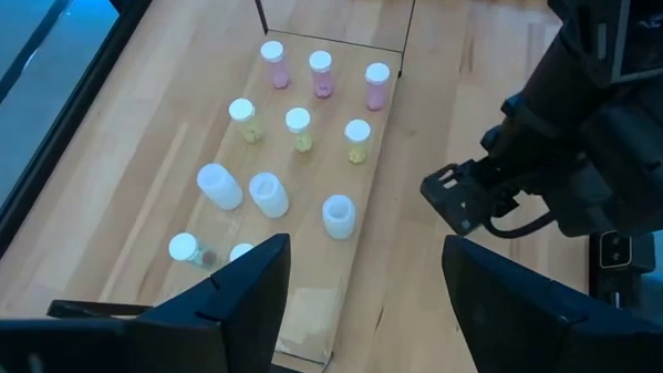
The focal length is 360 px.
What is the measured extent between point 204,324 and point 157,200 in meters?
0.47

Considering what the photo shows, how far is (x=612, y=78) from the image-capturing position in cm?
17.4

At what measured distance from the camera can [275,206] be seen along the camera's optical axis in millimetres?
387

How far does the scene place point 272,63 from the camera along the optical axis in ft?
1.43

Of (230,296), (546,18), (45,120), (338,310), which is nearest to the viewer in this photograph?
(230,296)

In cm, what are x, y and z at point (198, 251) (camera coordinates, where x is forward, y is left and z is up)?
(35.8, 13.3, -6.6)

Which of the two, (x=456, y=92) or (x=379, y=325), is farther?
(x=456, y=92)

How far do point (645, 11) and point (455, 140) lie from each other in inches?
12.91

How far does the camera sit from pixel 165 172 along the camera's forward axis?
492mm

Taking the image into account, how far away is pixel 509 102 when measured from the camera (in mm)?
263

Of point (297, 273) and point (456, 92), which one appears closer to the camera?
point (297, 273)

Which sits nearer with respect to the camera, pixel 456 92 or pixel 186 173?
pixel 186 173

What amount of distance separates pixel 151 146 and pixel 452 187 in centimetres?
42.1

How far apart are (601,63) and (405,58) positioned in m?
0.40

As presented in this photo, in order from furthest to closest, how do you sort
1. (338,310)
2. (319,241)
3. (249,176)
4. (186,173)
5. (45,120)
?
(45,120)
(186,173)
(249,176)
(319,241)
(338,310)

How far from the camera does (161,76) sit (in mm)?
553

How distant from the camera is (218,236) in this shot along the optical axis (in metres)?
0.41

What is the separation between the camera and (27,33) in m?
1.71

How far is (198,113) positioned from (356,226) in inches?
11.59

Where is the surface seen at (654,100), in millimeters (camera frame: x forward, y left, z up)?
(178, -162, 43)

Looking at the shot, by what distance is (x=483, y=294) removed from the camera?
81 mm

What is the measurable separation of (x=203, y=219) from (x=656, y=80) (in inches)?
15.95

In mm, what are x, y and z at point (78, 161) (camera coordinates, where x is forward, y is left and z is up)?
(502, 357, 36)
